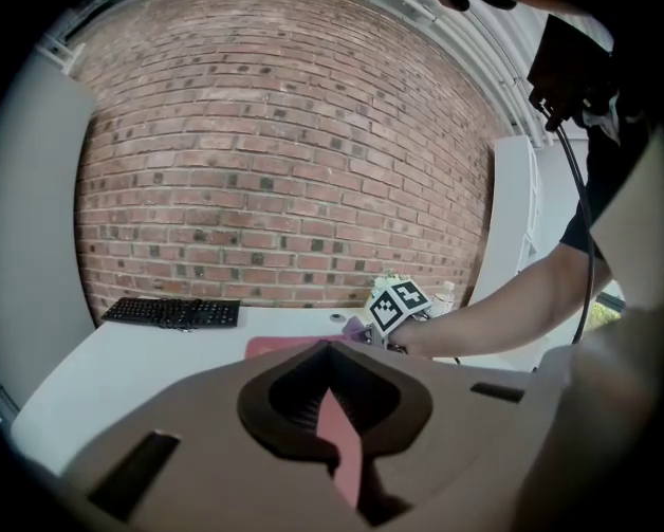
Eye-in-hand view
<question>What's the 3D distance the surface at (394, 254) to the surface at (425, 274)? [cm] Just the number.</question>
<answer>25.9</answer>
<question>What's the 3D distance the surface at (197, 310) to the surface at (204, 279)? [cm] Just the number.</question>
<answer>11.4</answer>
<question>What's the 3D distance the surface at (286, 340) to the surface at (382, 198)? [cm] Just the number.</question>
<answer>57.4</answer>
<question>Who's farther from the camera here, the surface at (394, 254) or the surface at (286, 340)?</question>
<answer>surface at (394, 254)</answer>
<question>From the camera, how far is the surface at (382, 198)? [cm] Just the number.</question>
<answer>56.4</answer>
